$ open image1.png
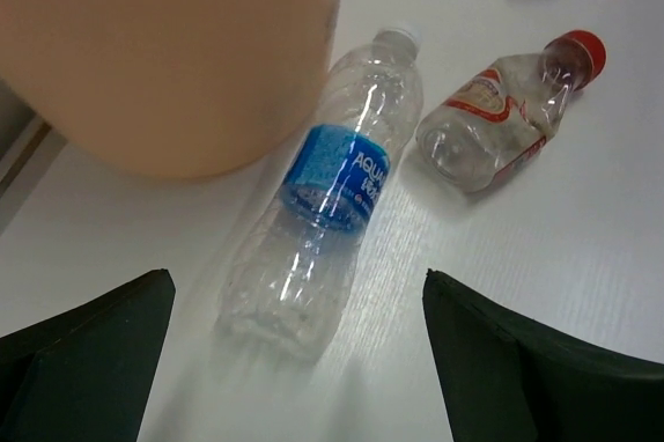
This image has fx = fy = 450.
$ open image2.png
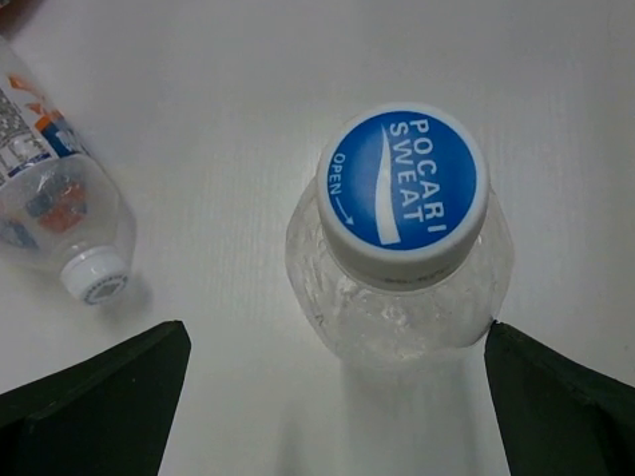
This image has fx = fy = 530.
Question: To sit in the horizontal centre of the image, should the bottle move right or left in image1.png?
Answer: Left.

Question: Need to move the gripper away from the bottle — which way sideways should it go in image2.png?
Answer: Right.

